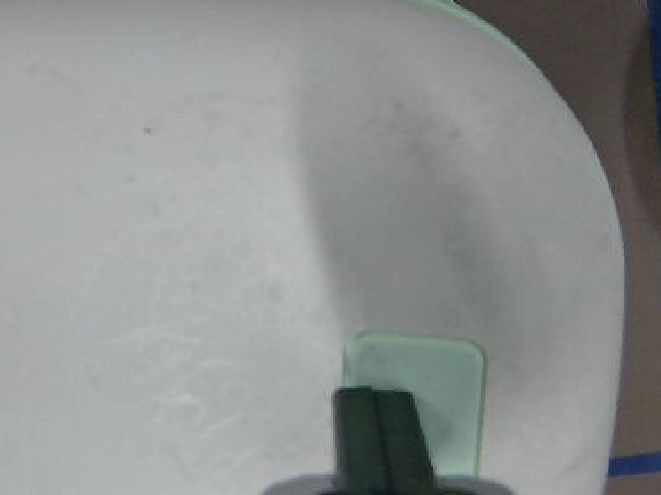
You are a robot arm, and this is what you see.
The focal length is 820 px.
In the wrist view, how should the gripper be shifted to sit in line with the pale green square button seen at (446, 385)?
14 millimeters right and 10 millimeters up
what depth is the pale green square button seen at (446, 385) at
163 millimeters
